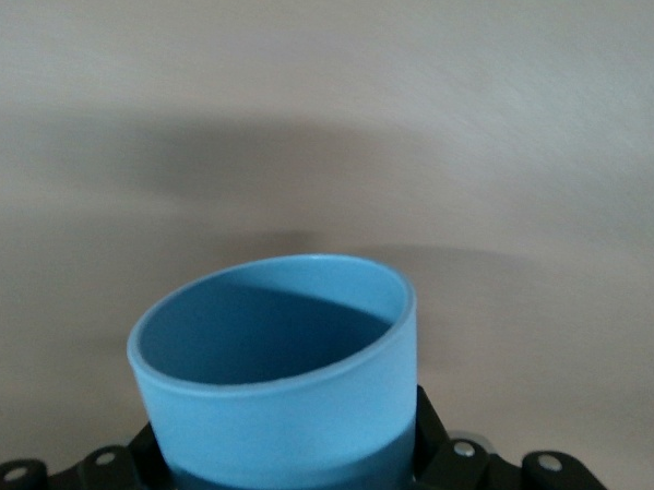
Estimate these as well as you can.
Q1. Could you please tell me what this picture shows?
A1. A light blue cup sits in front of black gripper parts, against a plain greyish-beige surface.

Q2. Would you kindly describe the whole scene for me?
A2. An open-topped, light blue cup is at the bottom of the view, with a dark shadow across its inside. Black gripper parts with round metal fasteners extend on both sides of it. The background is a smooth, plain greyish-beige surface with soft shadows.

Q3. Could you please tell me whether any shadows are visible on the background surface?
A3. Yes, there are soft shadows.

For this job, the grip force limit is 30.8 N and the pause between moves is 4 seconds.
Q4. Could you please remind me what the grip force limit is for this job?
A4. 30.8 N

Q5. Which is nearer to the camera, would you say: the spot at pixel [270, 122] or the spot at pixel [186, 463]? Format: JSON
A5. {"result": "spot at pixel [186, 463]"}

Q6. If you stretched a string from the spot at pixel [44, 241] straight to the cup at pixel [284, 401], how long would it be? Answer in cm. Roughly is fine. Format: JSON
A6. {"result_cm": 17}

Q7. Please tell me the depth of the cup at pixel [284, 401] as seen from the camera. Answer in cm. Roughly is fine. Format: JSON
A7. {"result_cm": 8}

